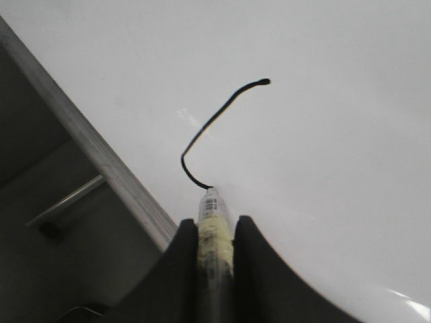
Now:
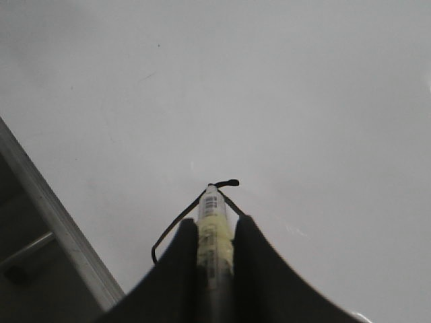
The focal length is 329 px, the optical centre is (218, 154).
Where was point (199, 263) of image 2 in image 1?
on the gripper
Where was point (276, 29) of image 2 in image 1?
out of view
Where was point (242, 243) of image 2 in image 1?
on the gripper
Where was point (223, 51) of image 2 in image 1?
out of view
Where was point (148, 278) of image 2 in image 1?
on the gripper
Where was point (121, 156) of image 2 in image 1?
[155, 75]
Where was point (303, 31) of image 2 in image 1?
out of view
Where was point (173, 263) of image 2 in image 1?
on the gripper
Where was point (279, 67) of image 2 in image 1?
out of view
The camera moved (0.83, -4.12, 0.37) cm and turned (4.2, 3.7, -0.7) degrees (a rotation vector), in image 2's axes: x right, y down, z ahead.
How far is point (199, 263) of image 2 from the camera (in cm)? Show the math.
Match in image 1: it moves with the camera, so can't triangulate
Estimated depth ~ 9.8 cm
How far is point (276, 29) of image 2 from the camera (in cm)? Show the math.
Match in image 1: out of view, so can't triangulate
Estimated depth ~ 23.6 cm
